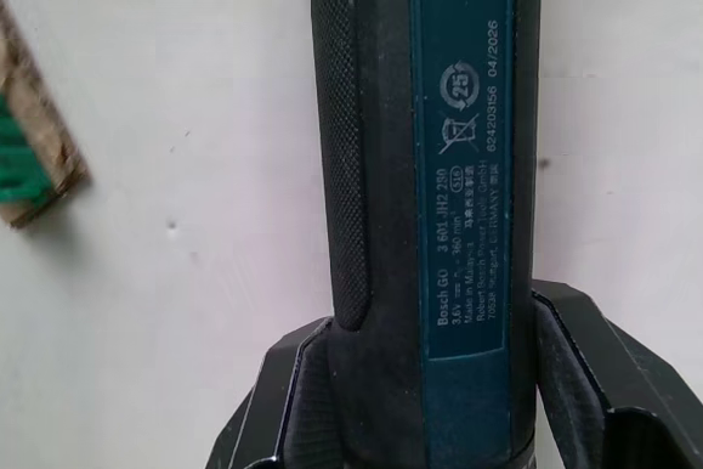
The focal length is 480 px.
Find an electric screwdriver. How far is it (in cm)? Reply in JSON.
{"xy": [427, 82], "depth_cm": 6.4}
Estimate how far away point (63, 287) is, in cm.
12.0
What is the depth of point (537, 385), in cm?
8.7
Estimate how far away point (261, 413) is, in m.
0.070
